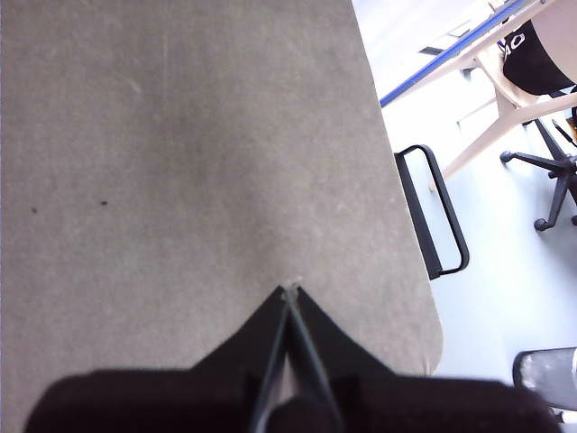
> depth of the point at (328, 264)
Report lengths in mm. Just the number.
467
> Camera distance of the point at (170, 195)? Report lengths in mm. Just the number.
393
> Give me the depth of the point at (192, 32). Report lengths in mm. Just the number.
453
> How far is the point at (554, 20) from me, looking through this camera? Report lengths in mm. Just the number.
1237
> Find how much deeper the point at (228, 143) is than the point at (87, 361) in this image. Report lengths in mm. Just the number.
117
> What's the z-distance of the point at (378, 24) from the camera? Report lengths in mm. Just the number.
1127
